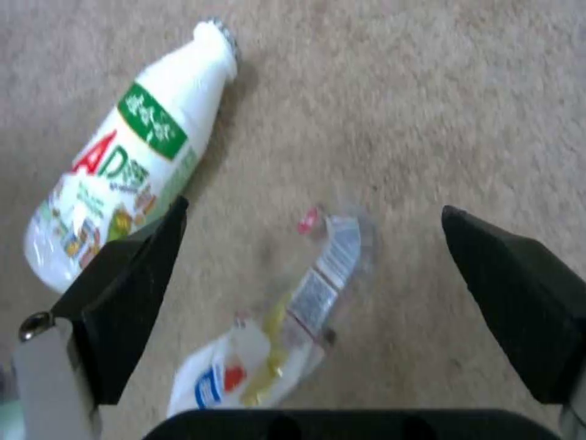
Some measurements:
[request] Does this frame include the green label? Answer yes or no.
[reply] yes
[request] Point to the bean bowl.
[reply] not found
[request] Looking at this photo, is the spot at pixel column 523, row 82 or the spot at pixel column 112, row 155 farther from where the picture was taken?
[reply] spot at pixel column 523, row 82
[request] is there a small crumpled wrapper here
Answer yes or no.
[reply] yes
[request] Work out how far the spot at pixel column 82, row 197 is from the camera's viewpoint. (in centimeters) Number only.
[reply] 15.3
